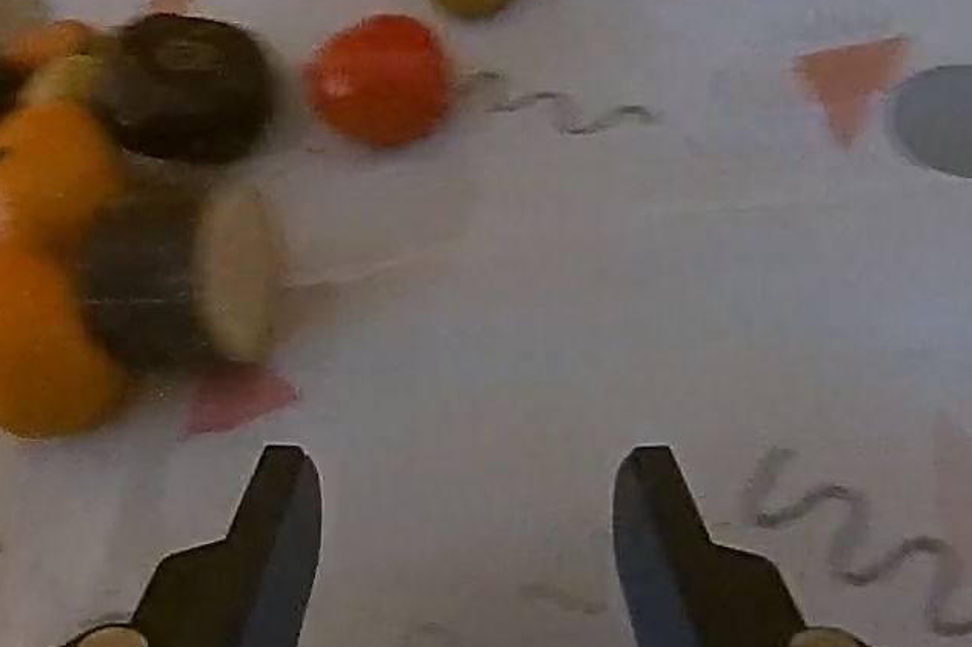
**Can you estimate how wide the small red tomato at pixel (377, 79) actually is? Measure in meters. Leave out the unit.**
0.030

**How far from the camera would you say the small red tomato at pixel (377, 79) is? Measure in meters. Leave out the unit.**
0.194

